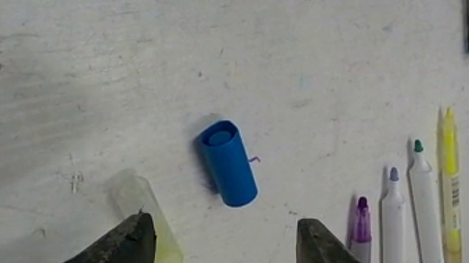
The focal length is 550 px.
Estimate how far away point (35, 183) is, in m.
0.170
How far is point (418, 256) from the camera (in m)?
0.353
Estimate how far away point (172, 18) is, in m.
0.180
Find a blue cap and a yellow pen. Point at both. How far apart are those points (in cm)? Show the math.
Blue cap: pixel (220, 143), depth ≈ 19.8 cm
Yellow pen: pixel (448, 125), depth ≈ 31.0 cm
Difference in the image plane ≈ 12.7 cm
Depth difference = 31.0 - 19.8 = 11.2 cm
Distance = √(difference in the image plane² + depth difference²) = √(12.7² + 11.2²) = 16.9 cm
